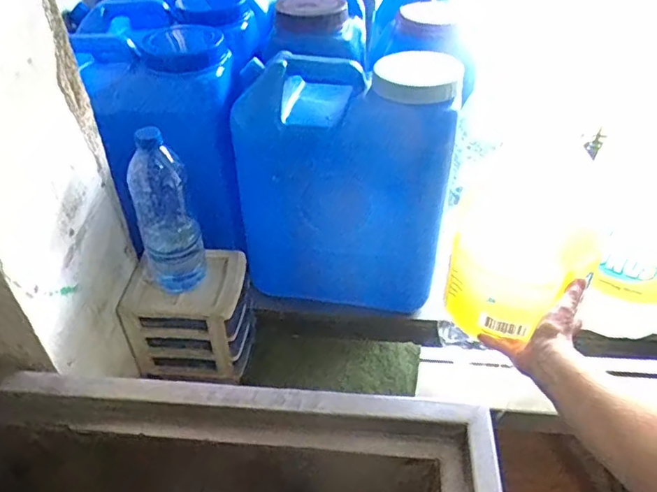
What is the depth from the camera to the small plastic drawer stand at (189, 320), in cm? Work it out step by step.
Edges: (117, 316), (254, 316)
Real size across the view ≈ 21.3 cm
Size in pixels = 254 - 117 = 137 px
Focal length ≈ 550 px
Depth = focal length * real size / size in pixels = 550 * 21.3 / 137 = 85.5 cm
